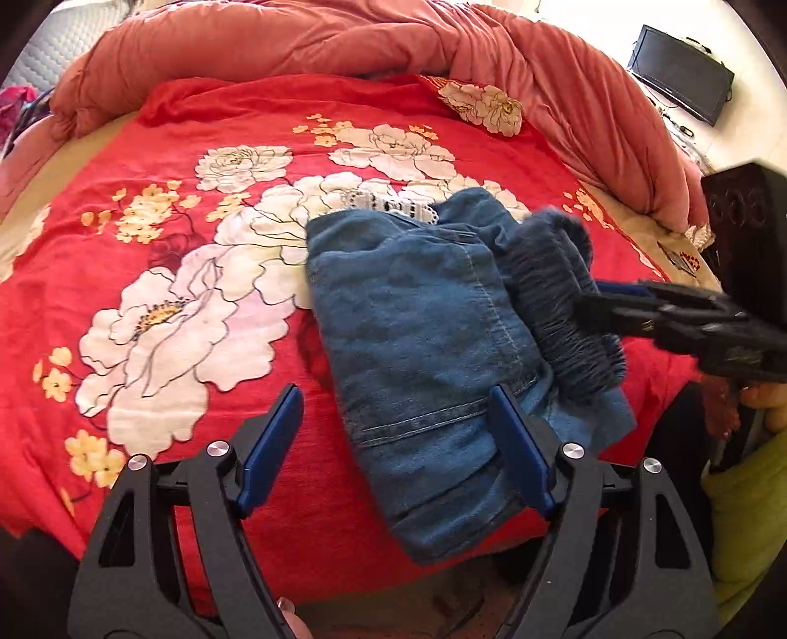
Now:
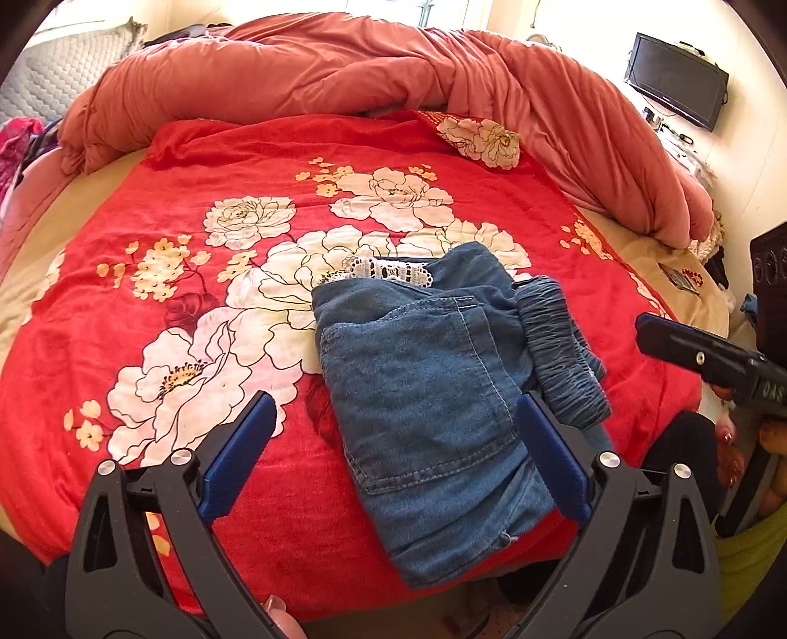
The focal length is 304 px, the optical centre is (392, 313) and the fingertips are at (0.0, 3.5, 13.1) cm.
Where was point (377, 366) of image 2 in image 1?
[366, 292]
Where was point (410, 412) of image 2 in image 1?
[406, 344]
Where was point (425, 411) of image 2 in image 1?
[424, 343]
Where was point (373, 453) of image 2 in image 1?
[362, 396]
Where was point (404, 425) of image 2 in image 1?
[399, 360]
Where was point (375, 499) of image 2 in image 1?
[366, 453]
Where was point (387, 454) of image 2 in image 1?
[377, 396]
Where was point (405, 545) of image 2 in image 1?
[405, 511]
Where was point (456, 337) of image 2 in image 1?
[458, 266]
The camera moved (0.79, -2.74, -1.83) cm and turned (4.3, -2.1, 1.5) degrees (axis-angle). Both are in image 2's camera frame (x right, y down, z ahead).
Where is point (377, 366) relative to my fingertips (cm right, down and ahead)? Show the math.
Match in image 1: (366, 292)
Lens distortion: small
With the camera's turn undone = (366, 292) rotated by (-4.3, 2.1, -1.5) degrees = (377, 315)
Parallax in y = 315 - 366 = -51 px
Pixels from centre = 315 - 313 = 2 px
Depth = (focal length * move down - pixels from centre * move ahead) / parallax = (304 * (-2.74) - 2 * (-1.83)) / (-51) = (-832.96 - (-3.66)) / (-51) = -829.3 / (-51) = 16.3 cm
Right of the camera = (x - centre x) * depth / focal length = (377 - 392) * 16.3 / 304 = -0.8 cm
Down from the camera = (y - centre y) * depth / focal length = (366 - 313) * 16.3 / 304 = 2.8 cm
Offset = (right, down, depth) - fingertips = (-0.8, 2.8, 16.3) - (0.0, 3.5, 13.1) = (-0.8, -0.7, 3.2) cm
If I closed now, would that point be between the fingertips? no
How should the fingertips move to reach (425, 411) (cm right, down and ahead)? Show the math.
Match in image 1: (424, 343)
Lens distortion: too large to triangulate
Estimated depth ≈ 14.4 cm
Right of the camera ≈ 1.6 cm
Down from the camera ≈ 4.8 cm
Offset = (right, down, depth) - fingertips = (1.6, 4.8, 14.4) - (0.0, 3.5, 13.1) = (1.6, 1.3, 1.3) cm
If I closed now, would that point be between the fingertips? maybe
